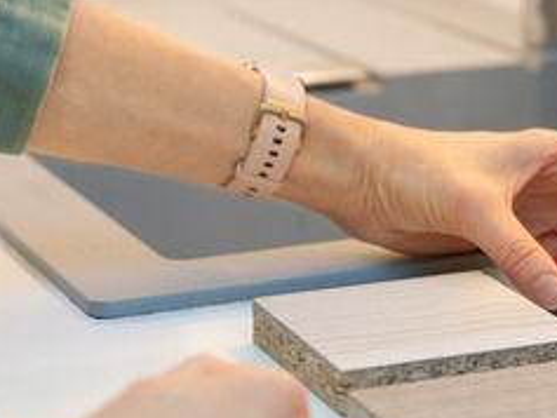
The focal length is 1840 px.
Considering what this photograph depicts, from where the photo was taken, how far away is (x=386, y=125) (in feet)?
3.60

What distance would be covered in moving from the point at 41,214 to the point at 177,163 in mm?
144

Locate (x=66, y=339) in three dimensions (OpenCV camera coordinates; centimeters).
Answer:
(-11, 7, 98)

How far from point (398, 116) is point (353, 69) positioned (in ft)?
0.32

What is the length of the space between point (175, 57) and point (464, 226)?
0.64 feet

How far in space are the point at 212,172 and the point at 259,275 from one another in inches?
3.2

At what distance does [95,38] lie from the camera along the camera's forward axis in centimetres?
106

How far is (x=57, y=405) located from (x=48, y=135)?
23cm

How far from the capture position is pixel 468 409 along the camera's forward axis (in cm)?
79

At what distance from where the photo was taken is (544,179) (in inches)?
43.4

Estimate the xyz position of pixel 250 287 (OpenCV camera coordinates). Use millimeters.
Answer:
(-15, 44, 1034)

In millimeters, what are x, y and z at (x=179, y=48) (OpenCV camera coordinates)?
(-57, -94, 1088)

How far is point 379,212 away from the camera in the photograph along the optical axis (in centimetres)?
108

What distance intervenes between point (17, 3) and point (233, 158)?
0.50 feet

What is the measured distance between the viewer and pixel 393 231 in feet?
3.55

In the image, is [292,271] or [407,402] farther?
[292,271]

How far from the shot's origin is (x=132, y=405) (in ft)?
2.28

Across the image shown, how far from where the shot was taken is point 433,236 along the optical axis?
1.08m

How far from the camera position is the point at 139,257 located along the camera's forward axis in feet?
3.58
